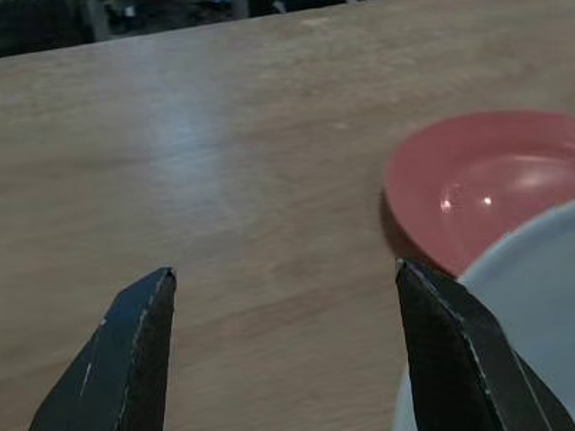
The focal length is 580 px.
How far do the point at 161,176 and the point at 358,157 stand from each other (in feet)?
0.447

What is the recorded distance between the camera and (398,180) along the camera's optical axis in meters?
0.368

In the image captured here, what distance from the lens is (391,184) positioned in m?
0.362

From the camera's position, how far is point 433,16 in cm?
63.5

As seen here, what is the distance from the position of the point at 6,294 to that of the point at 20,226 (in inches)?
2.36

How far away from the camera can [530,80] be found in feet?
1.683

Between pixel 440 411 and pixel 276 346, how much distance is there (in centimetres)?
20.3

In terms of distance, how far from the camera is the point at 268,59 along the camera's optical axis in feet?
1.792

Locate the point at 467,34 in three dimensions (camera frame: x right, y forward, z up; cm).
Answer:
(17.6, 59.2, 17.7)

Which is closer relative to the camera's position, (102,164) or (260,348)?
(260,348)

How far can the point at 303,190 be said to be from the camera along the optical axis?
0.383 meters

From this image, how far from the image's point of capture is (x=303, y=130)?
17.46 inches

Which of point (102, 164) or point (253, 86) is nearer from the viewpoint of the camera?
point (102, 164)

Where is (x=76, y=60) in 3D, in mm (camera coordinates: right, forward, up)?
(-201, 548, 148)

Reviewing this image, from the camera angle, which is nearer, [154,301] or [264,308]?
[154,301]

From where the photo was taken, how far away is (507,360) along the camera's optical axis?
79mm

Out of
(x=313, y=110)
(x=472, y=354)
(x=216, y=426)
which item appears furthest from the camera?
(x=313, y=110)

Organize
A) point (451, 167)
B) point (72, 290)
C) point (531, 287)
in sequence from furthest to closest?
point (451, 167), point (72, 290), point (531, 287)

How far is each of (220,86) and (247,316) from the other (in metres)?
0.263

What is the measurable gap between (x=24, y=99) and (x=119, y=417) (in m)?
0.482

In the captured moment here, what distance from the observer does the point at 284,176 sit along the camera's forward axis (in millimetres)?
396

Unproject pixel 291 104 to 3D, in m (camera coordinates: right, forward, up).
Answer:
(0.003, 0.477, 0.089)

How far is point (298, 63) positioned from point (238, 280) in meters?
0.284
